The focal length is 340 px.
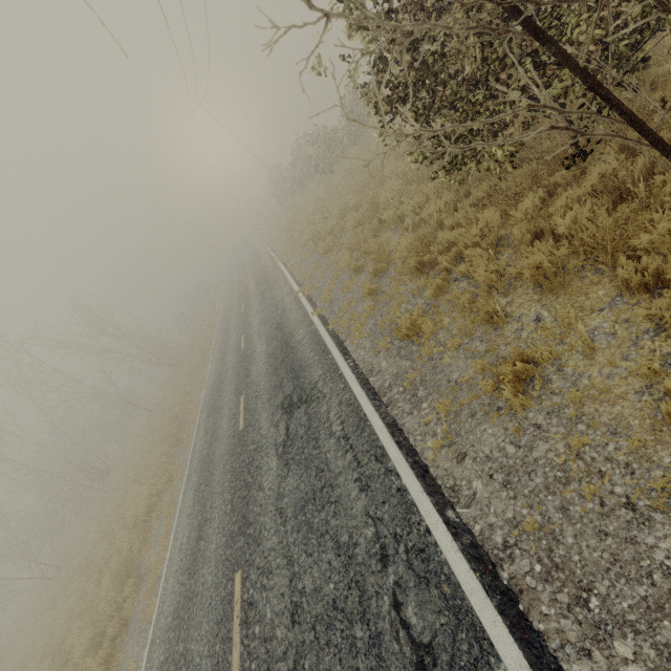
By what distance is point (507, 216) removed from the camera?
20.0 ft

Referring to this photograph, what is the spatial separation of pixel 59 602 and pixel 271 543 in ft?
65.6

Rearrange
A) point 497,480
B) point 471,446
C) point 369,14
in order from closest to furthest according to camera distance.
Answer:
point 369,14
point 497,480
point 471,446

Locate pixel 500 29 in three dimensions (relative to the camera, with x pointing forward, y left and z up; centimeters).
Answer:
(261, -128, 238)

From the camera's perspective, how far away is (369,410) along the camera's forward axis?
18.6ft

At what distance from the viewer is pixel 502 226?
6020 millimetres

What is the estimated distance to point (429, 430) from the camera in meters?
4.61

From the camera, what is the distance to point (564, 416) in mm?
3396

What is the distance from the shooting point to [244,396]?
1090 cm

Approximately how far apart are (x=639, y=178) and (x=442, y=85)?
9.59 ft

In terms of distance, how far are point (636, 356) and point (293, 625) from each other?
5.01m

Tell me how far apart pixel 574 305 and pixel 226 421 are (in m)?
9.97

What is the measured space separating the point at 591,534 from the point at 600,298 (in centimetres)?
246

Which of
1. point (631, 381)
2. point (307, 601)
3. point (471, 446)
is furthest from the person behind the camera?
point (307, 601)

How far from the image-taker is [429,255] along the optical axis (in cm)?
661

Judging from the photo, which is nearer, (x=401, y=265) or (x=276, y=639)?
(x=276, y=639)

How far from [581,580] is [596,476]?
32.6 inches

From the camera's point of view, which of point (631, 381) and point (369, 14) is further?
point (631, 381)

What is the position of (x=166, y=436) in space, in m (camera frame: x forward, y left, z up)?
(16.97, 8.56, -5.12)

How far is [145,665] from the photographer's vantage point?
270 inches

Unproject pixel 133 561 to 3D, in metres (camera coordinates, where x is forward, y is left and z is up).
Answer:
(11.76, 7.07, -7.92)

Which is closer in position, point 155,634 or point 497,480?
point 497,480

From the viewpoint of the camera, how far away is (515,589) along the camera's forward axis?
2.91 meters
